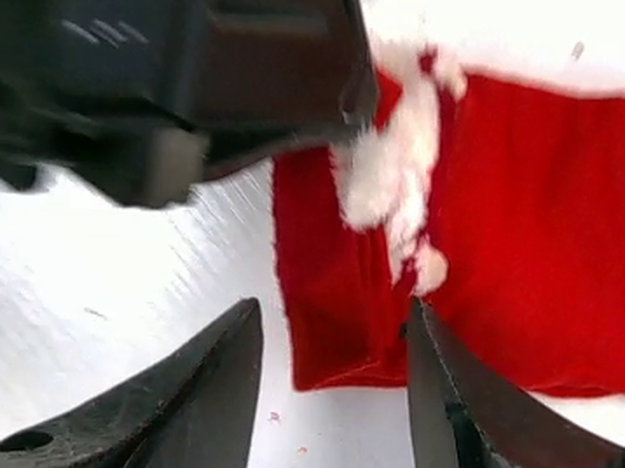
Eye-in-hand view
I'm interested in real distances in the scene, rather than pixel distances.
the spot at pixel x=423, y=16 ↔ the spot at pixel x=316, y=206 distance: 0.06m.
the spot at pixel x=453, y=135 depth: 0.17m.
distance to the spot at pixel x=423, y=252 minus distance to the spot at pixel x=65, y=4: 0.11m.
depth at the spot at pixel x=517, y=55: 0.18m.
